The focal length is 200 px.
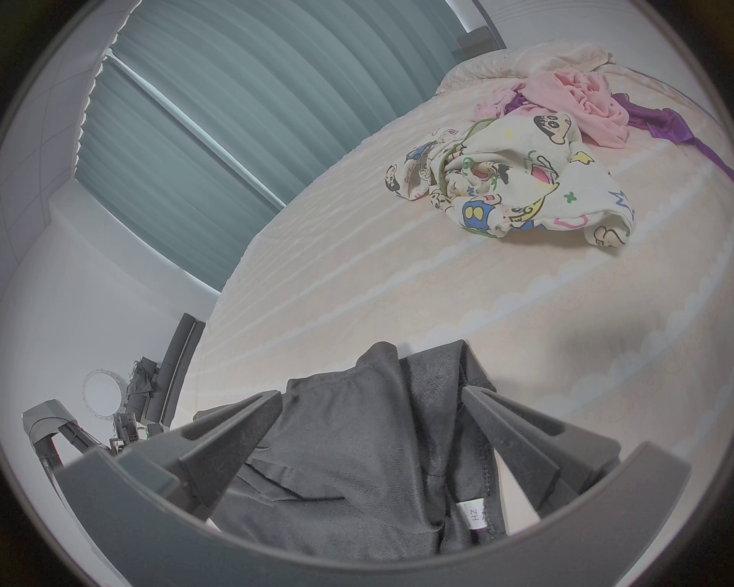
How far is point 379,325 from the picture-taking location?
194mm

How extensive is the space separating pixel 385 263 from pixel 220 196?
72.08 inches

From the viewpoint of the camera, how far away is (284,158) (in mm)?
1172

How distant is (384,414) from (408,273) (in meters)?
0.138

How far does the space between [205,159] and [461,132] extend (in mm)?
1814

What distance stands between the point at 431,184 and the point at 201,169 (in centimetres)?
185.5

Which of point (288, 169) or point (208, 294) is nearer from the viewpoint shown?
point (288, 169)

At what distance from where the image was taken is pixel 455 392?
109 millimetres

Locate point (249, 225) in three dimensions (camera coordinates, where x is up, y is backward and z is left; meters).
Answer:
(0.615, -1.569, 1.052)

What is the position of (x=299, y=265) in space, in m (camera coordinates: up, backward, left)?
(0.063, -0.410, 0.143)

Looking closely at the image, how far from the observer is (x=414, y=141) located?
42.6 cm

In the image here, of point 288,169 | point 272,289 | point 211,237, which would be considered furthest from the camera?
point 211,237

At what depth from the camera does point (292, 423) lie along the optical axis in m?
0.168

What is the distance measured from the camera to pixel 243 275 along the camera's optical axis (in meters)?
0.807

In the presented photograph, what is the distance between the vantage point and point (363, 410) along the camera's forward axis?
13.4cm

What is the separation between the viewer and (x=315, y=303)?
29.0 cm

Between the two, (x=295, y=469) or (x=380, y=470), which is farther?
(x=295, y=469)

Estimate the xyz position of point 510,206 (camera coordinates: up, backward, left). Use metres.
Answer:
(0.067, -0.123, -0.110)

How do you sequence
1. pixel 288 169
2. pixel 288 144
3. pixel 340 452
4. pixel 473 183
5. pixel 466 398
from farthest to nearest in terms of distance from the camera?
pixel 288 169 → pixel 288 144 → pixel 473 183 → pixel 340 452 → pixel 466 398

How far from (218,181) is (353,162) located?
132.0cm

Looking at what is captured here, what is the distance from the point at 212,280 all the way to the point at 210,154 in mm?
1506

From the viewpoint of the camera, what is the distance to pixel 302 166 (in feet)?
4.049
